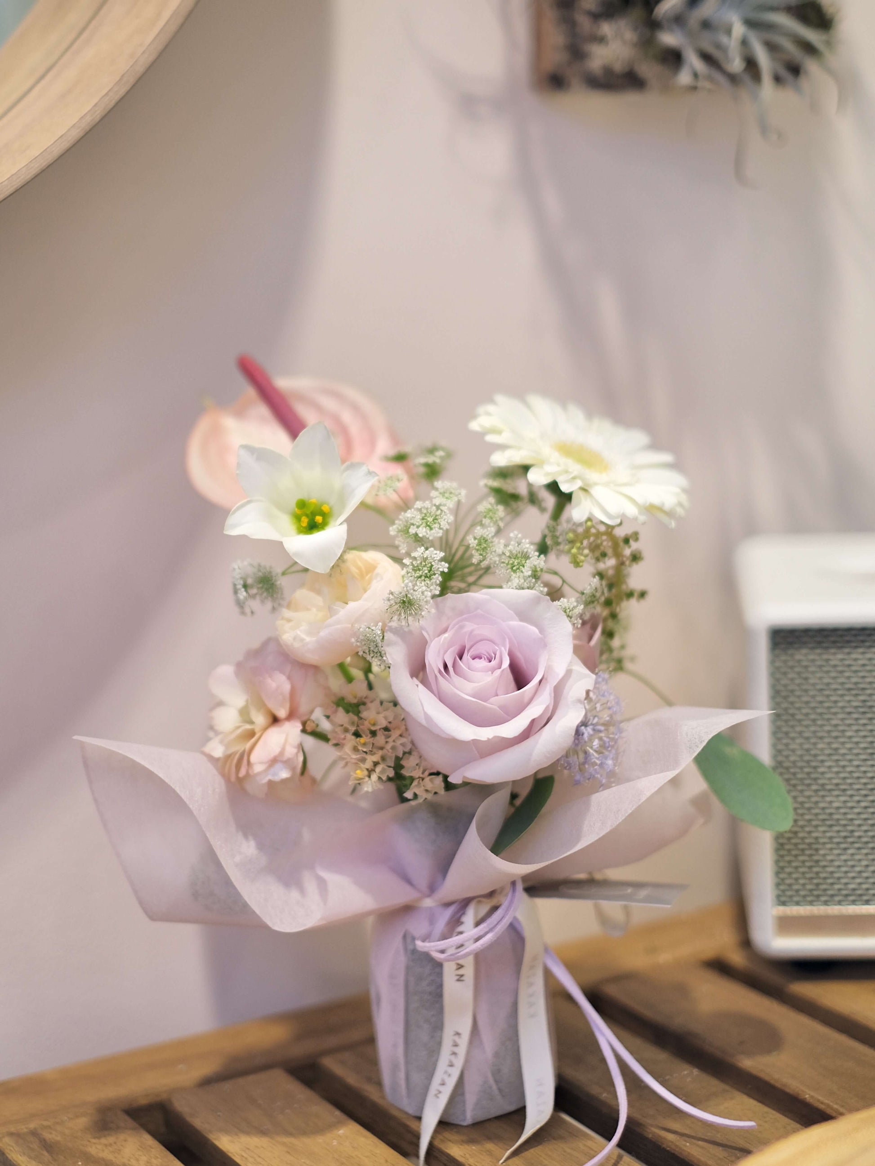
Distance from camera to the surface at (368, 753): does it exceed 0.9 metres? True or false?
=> False.
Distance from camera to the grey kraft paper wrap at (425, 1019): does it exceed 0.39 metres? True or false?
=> True.
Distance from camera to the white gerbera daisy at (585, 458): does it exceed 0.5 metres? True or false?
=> True.
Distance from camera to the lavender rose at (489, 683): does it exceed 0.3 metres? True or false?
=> True.
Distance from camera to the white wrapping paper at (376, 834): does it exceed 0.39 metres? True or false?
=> True.
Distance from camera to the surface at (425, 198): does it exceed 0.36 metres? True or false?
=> True.
